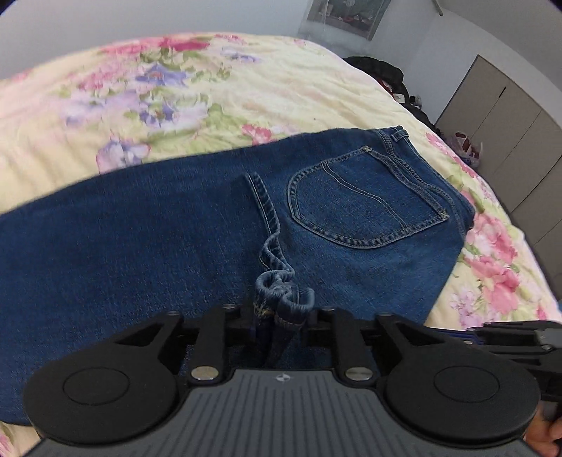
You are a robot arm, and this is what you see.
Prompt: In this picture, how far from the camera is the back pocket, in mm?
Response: Seen from the camera, the back pocket lies at a depth of 271 millimetres.

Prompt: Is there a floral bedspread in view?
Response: yep

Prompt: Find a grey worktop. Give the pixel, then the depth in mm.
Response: No grey worktop in view, so I can't say.

